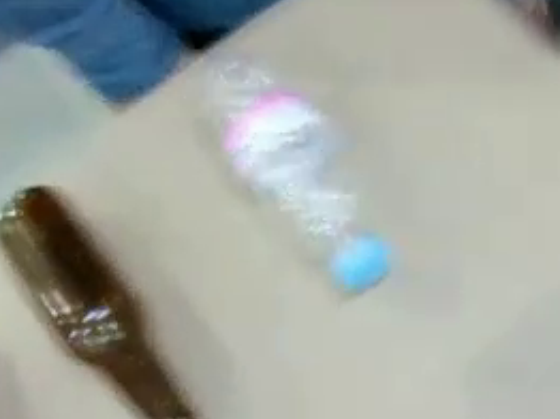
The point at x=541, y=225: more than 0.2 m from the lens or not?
Yep.
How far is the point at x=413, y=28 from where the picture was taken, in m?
0.518 m.
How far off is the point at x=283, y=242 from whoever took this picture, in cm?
47.7 cm.
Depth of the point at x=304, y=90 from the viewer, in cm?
51.8 cm.
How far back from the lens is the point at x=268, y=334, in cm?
45.5 cm.
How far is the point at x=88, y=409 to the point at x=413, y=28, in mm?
329 mm.
